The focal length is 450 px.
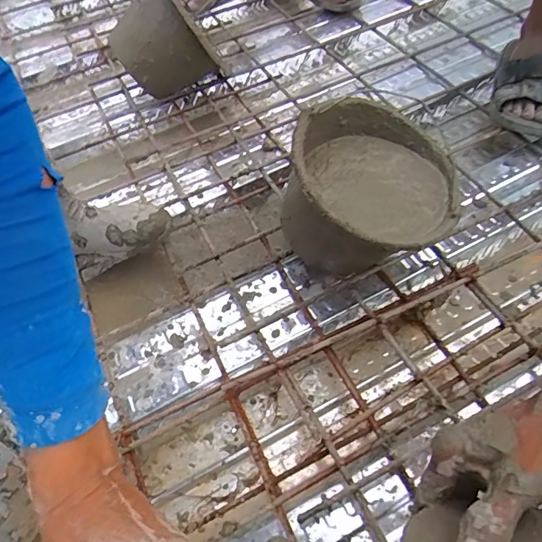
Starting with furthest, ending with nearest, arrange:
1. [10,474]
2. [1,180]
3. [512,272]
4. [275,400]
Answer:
[512,272]
[275,400]
[10,474]
[1,180]

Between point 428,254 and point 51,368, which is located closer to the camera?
point 51,368

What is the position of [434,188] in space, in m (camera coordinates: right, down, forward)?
(0.229, -0.115, 0.639)

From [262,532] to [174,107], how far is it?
848mm

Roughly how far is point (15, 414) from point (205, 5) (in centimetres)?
125.4

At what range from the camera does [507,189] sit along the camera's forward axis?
79.5 centimetres

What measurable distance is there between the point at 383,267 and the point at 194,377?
32.7cm

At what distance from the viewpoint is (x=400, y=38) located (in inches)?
46.35

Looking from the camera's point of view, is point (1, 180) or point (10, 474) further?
point (10, 474)

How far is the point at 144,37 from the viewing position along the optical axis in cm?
86.7

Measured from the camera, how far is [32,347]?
0.26m

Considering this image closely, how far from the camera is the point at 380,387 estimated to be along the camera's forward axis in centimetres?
66.7

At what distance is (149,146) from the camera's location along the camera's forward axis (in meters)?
0.91

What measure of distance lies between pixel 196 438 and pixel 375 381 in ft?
0.90

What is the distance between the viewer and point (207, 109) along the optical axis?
3.409ft

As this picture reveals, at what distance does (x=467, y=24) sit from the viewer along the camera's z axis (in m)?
1.19

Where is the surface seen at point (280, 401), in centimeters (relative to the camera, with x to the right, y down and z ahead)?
(1.4, 19.3, 67.3)

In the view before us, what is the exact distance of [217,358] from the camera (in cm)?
66.0

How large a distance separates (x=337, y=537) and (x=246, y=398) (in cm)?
22.5

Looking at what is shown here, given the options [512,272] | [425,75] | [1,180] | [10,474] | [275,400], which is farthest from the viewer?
[425,75]

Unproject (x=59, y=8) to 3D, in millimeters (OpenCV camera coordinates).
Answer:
(-647, -802, 1390)

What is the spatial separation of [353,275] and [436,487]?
374 millimetres

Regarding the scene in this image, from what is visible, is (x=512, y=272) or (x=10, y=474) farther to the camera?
(x=512, y=272)
